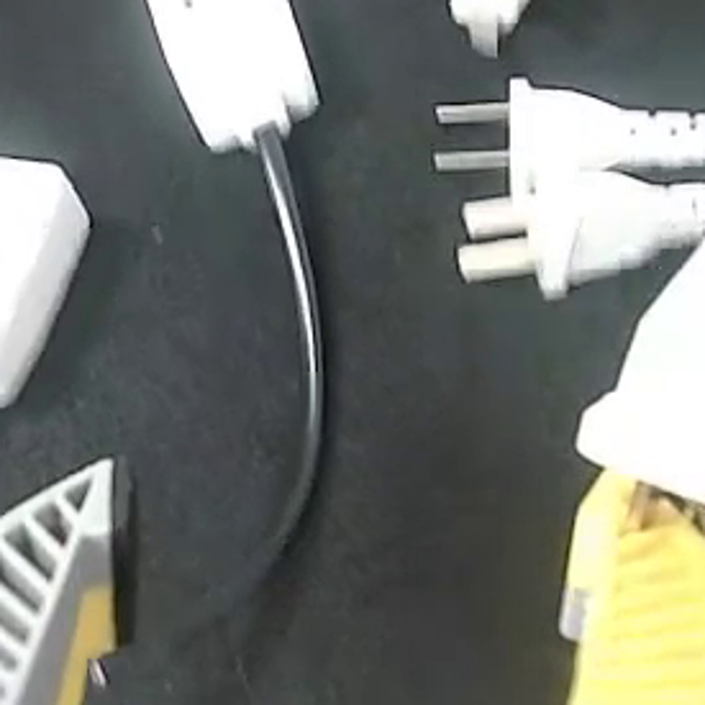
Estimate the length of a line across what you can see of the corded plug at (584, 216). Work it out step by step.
Actual size ≈ 2.2 cm
Opposite edges: (574, 175), (601, 276)
Size in the image = √((601 - 574)² + (276 - 175)²) = 105 px
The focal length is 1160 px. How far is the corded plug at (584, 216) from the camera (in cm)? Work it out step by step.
Distance = focal length · actual size / size in the image = 1160 · 2.2 / 105 = 24.3 cm
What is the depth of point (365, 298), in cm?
25.7
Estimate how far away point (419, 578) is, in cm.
22.1
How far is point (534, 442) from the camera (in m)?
0.228
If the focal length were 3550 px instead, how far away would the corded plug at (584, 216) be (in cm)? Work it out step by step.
Distance = focal length · actual size / size in the image = 3550 · 2.2 / 105 = 74.4 cm
